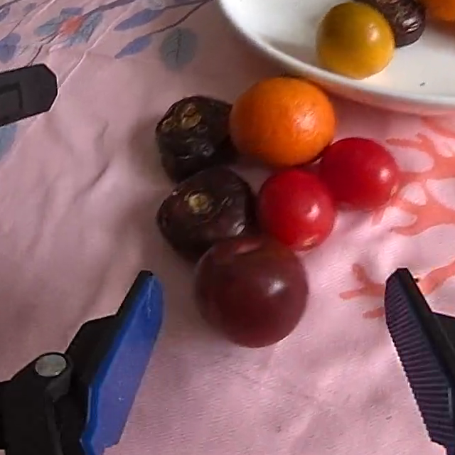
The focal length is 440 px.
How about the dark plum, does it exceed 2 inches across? No
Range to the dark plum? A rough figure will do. 5 inches
